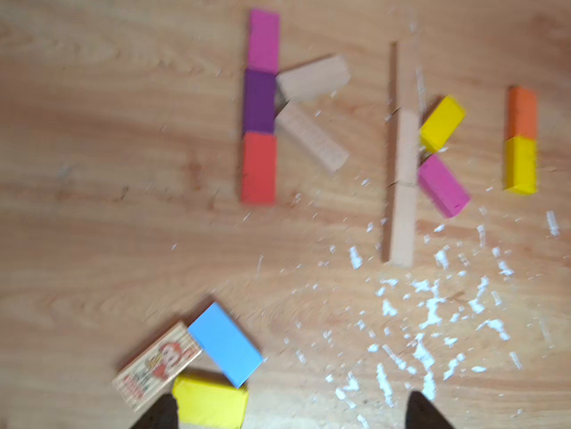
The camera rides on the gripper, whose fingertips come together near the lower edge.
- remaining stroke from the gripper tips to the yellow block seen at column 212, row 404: 3.5 inches
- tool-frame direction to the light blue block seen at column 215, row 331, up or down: Down
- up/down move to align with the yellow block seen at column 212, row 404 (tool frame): Down: 4.9 inches
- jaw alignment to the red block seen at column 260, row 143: Left: 1.1 inches, up: 1.5 inches
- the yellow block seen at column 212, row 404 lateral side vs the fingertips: Left
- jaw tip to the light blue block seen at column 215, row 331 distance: 6.2 inches
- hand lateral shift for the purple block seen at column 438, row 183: Right: 6.0 inches
